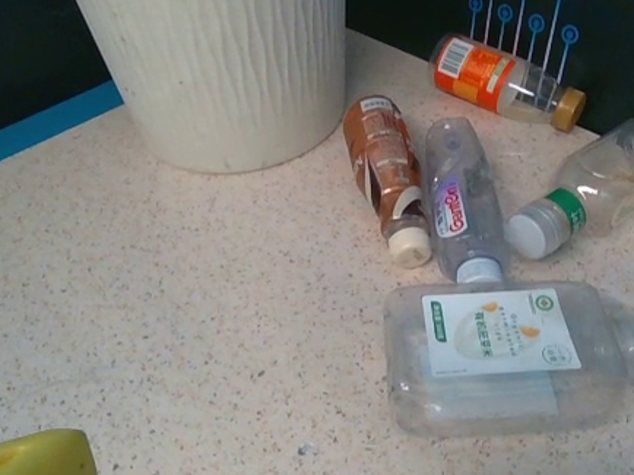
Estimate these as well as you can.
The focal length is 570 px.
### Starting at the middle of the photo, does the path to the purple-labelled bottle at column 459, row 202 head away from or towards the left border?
away from

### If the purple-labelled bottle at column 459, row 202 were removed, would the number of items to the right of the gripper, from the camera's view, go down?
yes

